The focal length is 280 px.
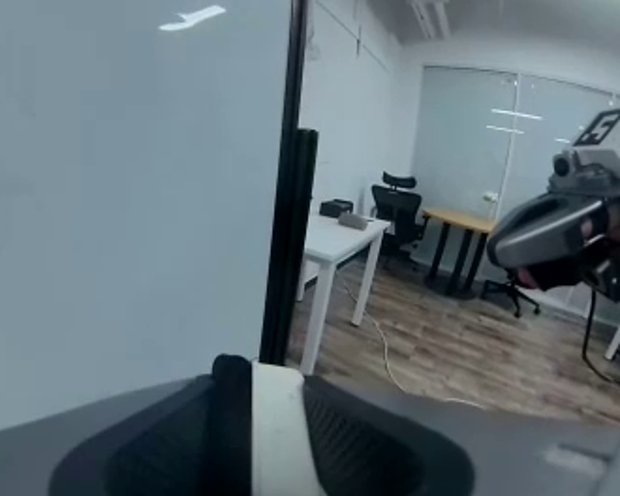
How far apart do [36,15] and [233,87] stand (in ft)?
0.40

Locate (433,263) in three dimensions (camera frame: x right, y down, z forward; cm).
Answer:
(137.6, 18.0, 315.9)

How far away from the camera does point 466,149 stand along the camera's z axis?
3056 mm

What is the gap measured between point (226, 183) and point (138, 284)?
0.09 meters

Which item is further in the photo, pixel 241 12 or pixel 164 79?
pixel 241 12

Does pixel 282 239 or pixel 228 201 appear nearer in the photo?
pixel 228 201

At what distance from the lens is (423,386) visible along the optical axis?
160.8cm

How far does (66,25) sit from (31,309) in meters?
0.13

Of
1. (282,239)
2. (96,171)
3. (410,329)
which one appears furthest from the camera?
(410,329)

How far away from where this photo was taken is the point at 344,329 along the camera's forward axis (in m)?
2.03

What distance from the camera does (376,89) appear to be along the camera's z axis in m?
2.56

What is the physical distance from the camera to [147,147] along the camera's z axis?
12.7 centimetres

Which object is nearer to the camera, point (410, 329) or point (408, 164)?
point (410, 329)

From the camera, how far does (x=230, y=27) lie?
0.483 ft

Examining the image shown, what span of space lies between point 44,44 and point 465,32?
4024 millimetres

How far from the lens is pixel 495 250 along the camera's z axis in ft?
0.75

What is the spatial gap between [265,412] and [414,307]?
2613mm

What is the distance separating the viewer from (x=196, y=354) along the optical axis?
0.687ft

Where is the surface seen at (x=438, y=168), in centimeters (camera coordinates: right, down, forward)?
(153.5, -91.8, 325.5)

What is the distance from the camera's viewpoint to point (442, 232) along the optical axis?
3.05 metres

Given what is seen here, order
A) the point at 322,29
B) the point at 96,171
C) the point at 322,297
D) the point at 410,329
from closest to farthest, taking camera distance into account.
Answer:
the point at 96,171 → the point at 322,297 → the point at 322,29 → the point at 410,329

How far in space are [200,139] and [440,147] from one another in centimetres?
360.1

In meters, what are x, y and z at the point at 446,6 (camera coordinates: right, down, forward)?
(1.737, -2.763, 2.666)
